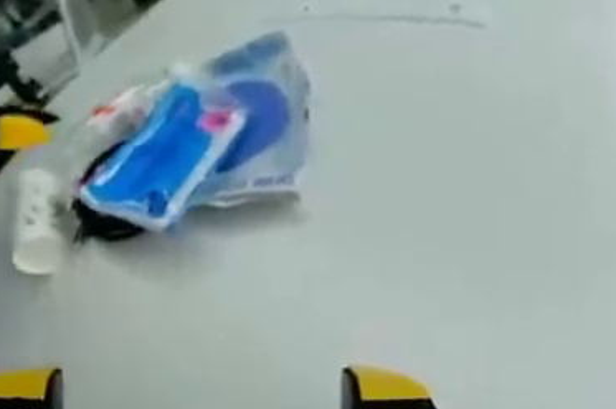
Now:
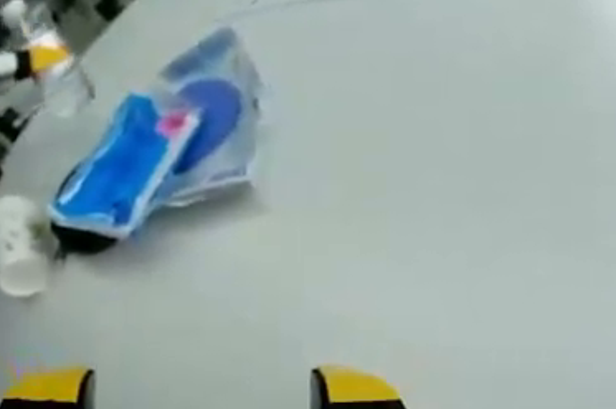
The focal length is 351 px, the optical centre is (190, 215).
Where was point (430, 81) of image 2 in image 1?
[476, 118]
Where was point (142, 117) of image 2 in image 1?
[187, 109]
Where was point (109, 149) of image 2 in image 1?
[150, 137]
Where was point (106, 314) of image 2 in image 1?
[127, 305]
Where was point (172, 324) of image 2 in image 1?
[200, 324]
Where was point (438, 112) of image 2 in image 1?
[482, 151]
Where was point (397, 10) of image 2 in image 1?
[448, 42]
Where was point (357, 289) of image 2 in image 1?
[392, 312]
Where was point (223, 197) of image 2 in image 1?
[267, 202]
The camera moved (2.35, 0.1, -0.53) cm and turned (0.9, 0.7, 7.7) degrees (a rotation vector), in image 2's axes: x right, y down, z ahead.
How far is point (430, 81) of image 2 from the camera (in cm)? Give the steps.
Match in image 1: (476, 118)
Lens distortion: too large to triangulate
Depth by eye ≈ 18.6 cm
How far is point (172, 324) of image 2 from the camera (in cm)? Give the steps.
Match in image 1: (200, 324)
Lens distortion: small
Corrected for the turn = (200, 324) rotated by (-0.9, -0.7, -7.7) degrees = (211, 328)
Parallax in x = 211 - 172 = 39 px
Pixels from centre = 211 - 190 = 21 px
Depth = (focal length * move right - pixels from centre * move ahead) / parallax = (351 * 2.35 - 21 * (-0.53)) / 39 = (824.85 - (-11.13)) / 39 = 835.98 / 39 = 21.4 cm
